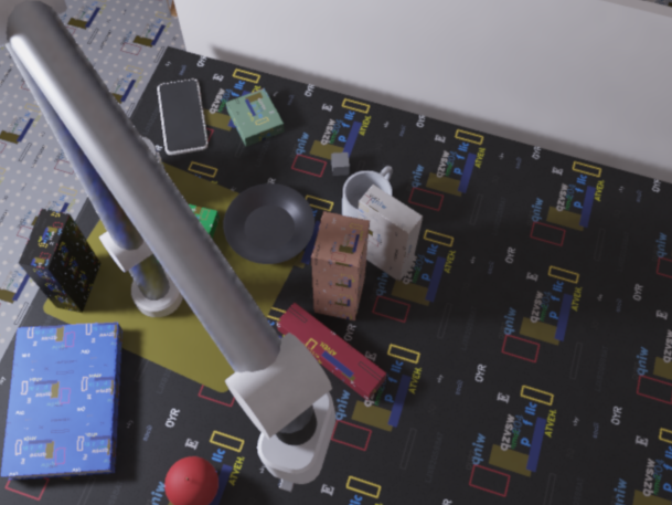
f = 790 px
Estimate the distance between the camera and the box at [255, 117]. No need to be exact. 1.4 metres
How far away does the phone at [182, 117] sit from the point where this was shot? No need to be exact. 1.4 metres
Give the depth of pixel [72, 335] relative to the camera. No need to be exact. 1.2 metres
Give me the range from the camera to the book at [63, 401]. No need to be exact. 1.2 metres
